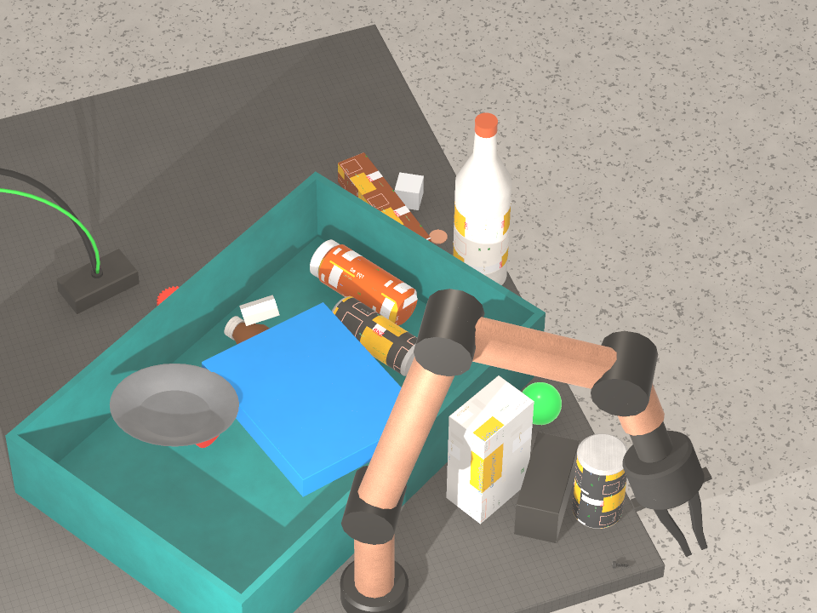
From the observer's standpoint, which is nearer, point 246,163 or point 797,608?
point 246,163

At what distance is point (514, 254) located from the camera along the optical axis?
4892mm

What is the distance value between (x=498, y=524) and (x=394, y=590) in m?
0.188

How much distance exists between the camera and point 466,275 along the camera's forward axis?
3.486 metres

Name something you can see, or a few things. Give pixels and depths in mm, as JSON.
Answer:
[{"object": "plate", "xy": [174, 404], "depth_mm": 3366}, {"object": "jar", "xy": [363, 281], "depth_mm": 3549}]

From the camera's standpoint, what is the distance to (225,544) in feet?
10.925

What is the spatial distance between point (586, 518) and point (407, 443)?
435mm

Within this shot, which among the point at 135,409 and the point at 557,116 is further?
the point at 557,116

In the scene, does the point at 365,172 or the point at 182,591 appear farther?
the point at 365,172

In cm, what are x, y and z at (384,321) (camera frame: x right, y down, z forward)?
(-3.3, 2.0, 350.8)

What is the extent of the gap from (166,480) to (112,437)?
0.339 feet

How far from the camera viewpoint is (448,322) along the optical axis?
111.46 inches

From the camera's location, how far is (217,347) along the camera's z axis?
11.623 feet

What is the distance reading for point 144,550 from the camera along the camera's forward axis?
3224 millimetres

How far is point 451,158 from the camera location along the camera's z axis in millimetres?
5054

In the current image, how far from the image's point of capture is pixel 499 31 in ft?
17.353

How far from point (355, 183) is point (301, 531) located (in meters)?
0.582

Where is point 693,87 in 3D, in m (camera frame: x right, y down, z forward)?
(0.566, -0.436, 5.188)
